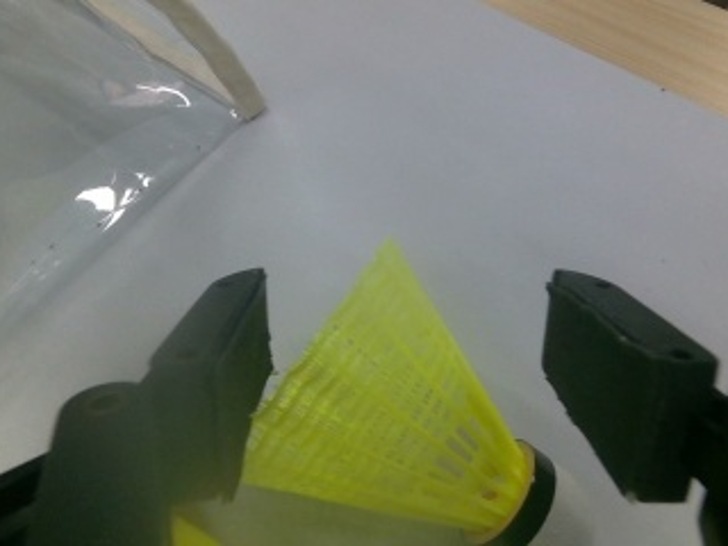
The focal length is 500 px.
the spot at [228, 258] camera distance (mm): 162
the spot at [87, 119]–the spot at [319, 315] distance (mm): 122
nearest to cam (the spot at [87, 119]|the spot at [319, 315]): spot at [319, 315]
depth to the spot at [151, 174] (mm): 176
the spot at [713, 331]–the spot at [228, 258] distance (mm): 153
